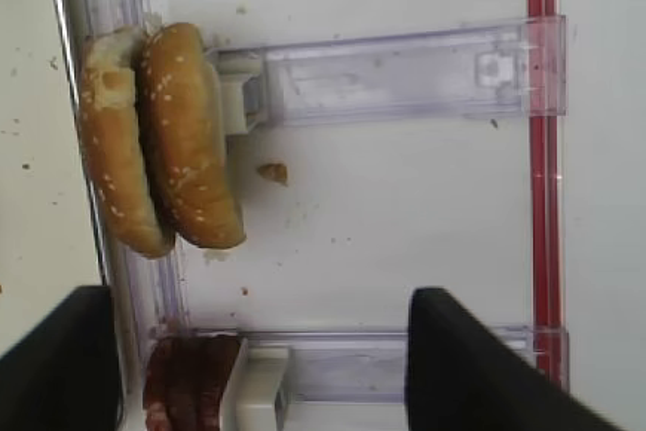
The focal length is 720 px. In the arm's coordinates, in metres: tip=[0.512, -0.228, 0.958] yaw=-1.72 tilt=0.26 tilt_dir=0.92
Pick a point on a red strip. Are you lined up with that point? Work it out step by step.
Red strip: pixel (548, 266)
Where the gripper would land: (363, 111)
Gap right in the picture ≈ 0.078 m
Gap up in the picture ≈ -0.063 m
Picture right, in the arm's axes = (cos(yaw), sin(yaw)) = (cos(-1.72), sin(-1.72)) = (-0.149, -0.989)
Picture up, in the arm's axes = (-sin(yaw), cos(yaw)) = (0.989, -0.149)
Move = gap right × picture right + gap up × picture up = 0.078 × (-0.149, -0.989) + (-0.063) × (0.989, -0.149) = (-0.074, -0.068) m
Target = tip + move = (0.512, -0.228) + (-0.074, -0.068) = (0.438, -0.296) m
Length of the move = √((-0.074)² + (-0.068)²) = 0.100 m
Lined up (within 0.02 m)? 0.100 ≥ 0.02, so no
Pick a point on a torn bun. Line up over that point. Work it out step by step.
Torn bun: pixel (178, 106)
Where the gripper would land: (363, 111)
Gap right in the picture ≈ -0.053 m
Gap up in the picture ≈ 0.014 m
Picture right, in the arm's axes = (cos(yaw), sin(yaw)) = (cos(-1.72), sin(-1.72)) = (-0.149, -0.989)
Picture up, in the arm's axes = (-sin(yaw), cos(yaw)) = (0.989, -0.149)
Move = gap right × picture right + gap up × picture up = -0.053 × (-0.149, -0.989) + 0.014 × (0.989, -0.149) = (0.022, 0.050) m
Target = tip + move = (0.512, -0.228) + (0.022, 0.050) = (0.534, -0.178) m
Length of the move = √(0.022² + 0.050²) = 0.055 m
Lined up before the move (within 0.02 m)? 0.055 ≥ 0.02, so no
